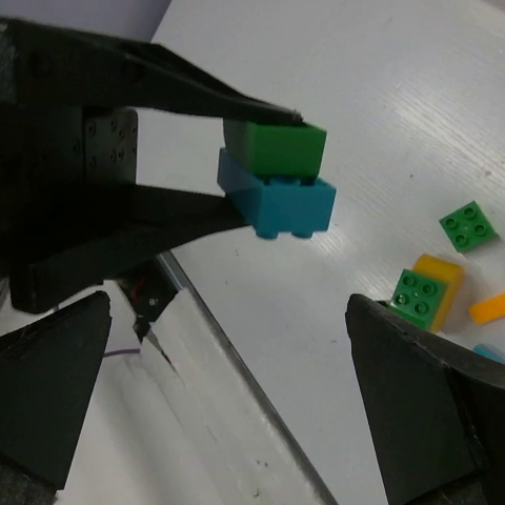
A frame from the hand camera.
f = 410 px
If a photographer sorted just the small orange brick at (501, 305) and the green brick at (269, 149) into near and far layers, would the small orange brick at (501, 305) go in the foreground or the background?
The background.
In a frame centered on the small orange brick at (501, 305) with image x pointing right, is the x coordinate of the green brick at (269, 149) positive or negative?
Negative.
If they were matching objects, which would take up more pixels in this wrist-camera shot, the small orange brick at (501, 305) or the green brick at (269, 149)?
The green brick.
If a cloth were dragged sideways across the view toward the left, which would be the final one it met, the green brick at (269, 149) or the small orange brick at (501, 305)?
The green brick.
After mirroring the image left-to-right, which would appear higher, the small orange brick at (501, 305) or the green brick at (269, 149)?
The green brick.
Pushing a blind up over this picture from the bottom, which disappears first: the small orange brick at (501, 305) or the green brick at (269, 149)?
The small orange brick.
